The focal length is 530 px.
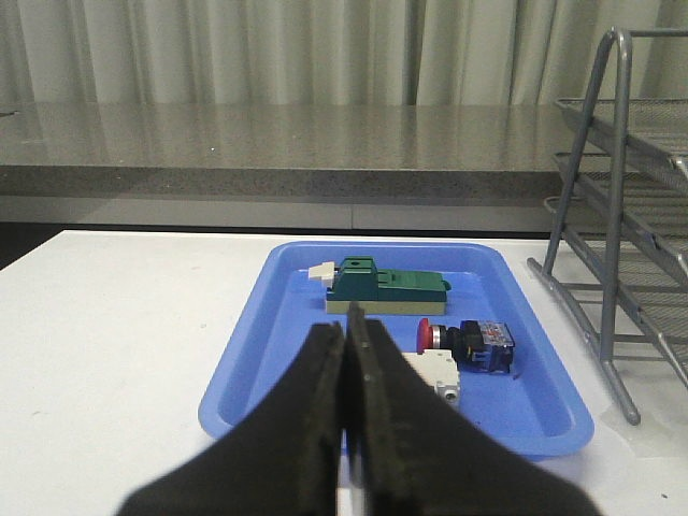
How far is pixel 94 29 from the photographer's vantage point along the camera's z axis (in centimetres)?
116.5

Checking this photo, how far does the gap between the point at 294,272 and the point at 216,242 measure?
6.07 inches

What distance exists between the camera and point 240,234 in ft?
2.406

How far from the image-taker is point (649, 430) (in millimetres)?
380

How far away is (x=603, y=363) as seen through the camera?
42.3 cm

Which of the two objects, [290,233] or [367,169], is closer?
[367,169]

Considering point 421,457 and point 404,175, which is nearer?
point 421,457

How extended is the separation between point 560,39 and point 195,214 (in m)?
0.845

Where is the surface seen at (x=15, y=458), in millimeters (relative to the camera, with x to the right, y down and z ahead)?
(-222, 151, 357)

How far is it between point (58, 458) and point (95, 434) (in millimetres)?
27

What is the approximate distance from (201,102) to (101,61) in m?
0.228

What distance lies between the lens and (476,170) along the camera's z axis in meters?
0.690

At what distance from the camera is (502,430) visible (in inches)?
14.75

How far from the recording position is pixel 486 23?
3.589 feet

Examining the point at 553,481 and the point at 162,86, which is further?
the point at 162,86

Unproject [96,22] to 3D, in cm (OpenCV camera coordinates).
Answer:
(-54.3, -46.4, 116.2)

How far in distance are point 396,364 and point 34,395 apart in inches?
16.80

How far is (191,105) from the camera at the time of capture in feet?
3.948

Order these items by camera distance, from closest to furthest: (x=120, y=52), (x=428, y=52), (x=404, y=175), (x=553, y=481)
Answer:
(x=553, y=481) < (x=404, y=175) < (x=428, y=52) < (x=120, y=52)

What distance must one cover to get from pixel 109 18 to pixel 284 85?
1.350 ft

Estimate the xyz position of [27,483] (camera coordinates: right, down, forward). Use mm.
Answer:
(-202, 158, 337)

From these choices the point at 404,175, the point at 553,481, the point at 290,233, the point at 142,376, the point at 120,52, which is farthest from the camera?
the point at 120,52

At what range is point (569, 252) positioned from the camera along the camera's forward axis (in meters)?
0.654
